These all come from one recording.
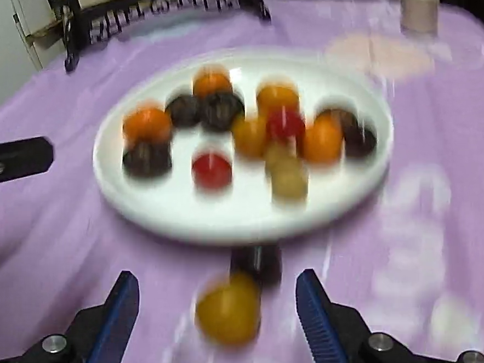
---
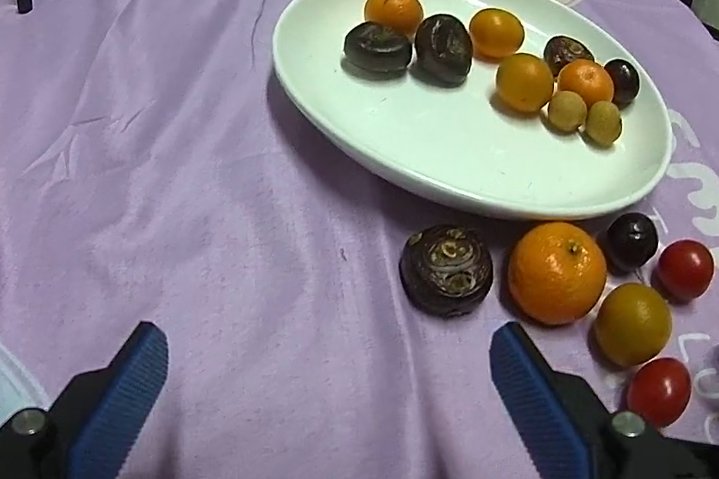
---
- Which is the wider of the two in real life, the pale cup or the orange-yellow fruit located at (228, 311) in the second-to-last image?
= pale cup
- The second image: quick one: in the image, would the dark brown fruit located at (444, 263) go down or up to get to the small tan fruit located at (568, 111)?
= up
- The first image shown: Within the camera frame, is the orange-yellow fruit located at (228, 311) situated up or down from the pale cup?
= down
